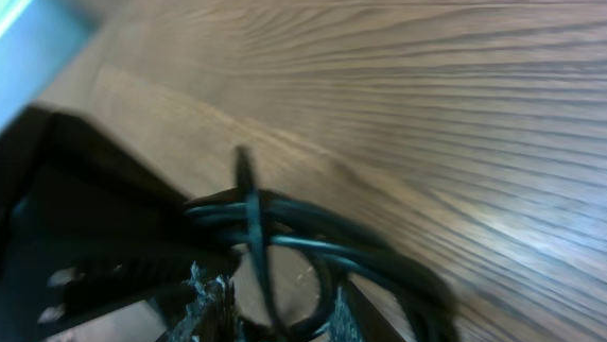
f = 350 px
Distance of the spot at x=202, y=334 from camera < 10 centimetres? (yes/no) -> Yes.
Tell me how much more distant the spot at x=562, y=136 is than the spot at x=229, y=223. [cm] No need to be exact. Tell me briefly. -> 6 centimetres more distance.
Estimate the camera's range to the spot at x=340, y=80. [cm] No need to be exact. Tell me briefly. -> 28 centimetres, roughly.
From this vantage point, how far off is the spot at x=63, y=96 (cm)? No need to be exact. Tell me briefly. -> Maybe 71 centimetres.
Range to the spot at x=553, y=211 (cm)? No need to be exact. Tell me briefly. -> Looks like 17 centimetres.
